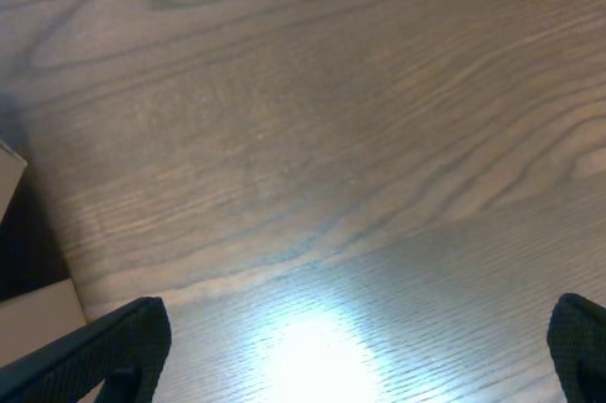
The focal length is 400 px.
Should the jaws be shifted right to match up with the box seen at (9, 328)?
No.
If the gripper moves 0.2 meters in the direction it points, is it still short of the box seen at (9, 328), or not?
No.
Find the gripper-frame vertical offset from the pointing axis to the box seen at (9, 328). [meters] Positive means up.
-0.143
